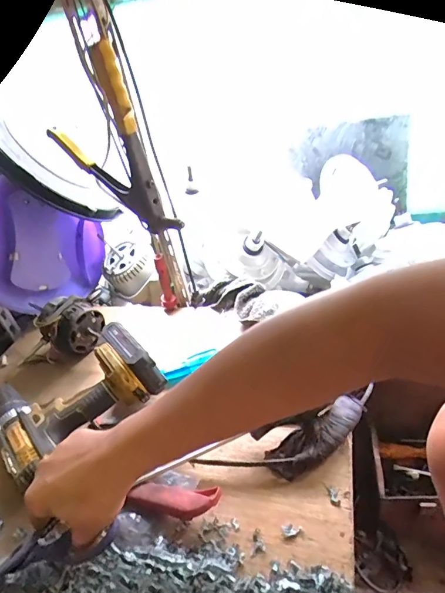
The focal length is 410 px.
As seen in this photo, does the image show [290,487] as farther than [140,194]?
No

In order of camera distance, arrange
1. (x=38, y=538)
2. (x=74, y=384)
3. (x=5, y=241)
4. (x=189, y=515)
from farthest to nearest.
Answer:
(x=5, y=241)
(x=74, y=384)
(x=189, y=515)
(x=38, y=538)

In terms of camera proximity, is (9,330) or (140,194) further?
(9,330)

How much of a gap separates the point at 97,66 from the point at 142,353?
35.3cm

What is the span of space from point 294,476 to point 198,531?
0.119m

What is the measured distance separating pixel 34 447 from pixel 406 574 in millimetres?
598

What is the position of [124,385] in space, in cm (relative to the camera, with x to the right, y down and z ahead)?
(-12.7, 11.5, 52.5)

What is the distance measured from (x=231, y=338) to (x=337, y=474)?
28.5cm

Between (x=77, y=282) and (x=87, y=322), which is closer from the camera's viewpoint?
(x=87, y=322)

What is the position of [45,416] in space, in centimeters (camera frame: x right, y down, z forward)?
(-23.2, 15.7, 53.5)

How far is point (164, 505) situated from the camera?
1.406 feet

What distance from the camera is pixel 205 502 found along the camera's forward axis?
42.6 cm

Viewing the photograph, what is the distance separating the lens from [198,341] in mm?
729

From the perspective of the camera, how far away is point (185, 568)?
0.387 m

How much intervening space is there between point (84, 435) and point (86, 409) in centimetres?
17.1

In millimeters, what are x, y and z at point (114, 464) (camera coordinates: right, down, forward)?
(-83, 129, 313)

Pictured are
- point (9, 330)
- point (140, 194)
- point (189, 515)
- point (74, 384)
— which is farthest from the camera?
point (9, 330)

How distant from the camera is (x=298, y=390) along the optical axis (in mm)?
293

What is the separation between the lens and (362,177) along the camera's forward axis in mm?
806

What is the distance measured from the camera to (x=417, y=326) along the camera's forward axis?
0.254 metres

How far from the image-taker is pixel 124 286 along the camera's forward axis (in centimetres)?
82.7

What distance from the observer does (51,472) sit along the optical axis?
34.3 cm

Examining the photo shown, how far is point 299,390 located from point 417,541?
1.885 ft
